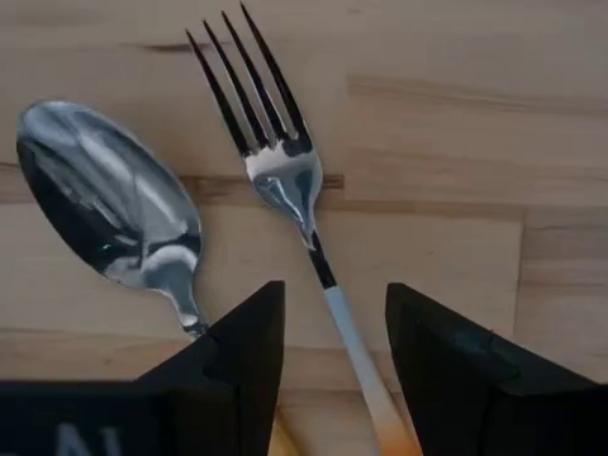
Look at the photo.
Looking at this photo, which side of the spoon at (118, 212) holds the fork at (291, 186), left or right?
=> right
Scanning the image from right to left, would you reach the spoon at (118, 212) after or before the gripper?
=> after
